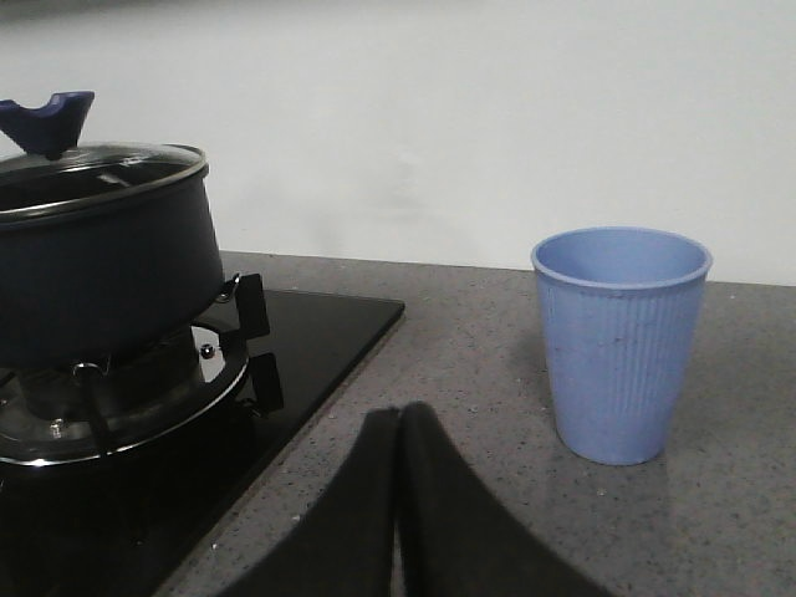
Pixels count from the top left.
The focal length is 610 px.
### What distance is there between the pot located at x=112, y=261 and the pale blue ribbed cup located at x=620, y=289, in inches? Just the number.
10

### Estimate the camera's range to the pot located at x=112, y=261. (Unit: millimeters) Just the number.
326

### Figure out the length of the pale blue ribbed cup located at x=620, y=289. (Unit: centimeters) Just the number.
12

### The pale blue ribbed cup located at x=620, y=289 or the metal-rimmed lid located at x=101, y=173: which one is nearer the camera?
pale blue ribbed cup

